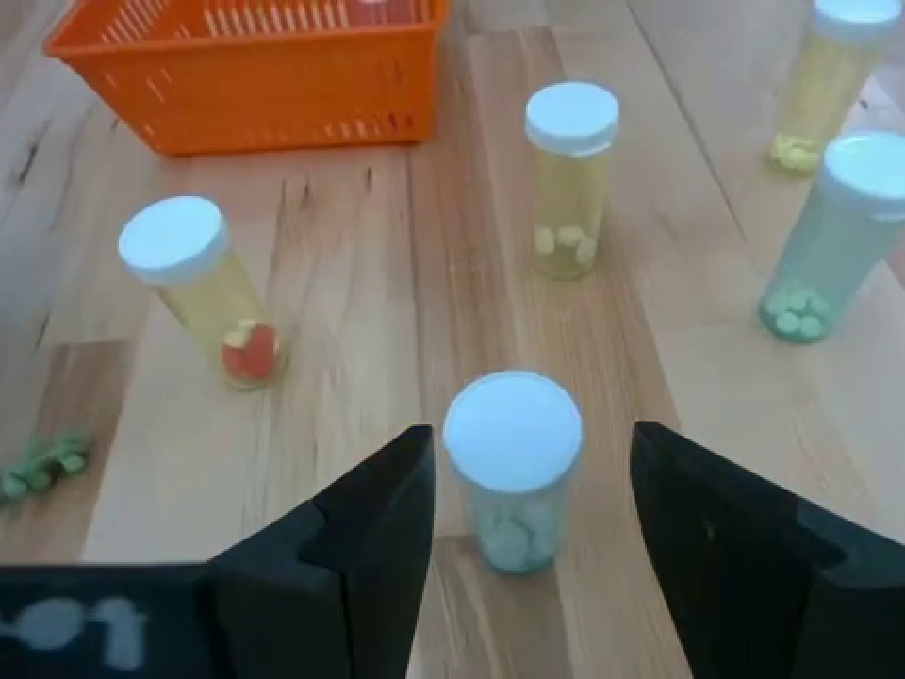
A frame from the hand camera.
Query: What left-right shift would put the TCP in line with the blue-tinted bottle in millimetres? No need to be exact. Answer in JSON. Use signs: + is right.
Result: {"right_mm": -5}
Query: What's the depth of the blue-tinted bottle in this frame in millimetres? No need to be exact. Answer in JSON.
Result: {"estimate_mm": 109}
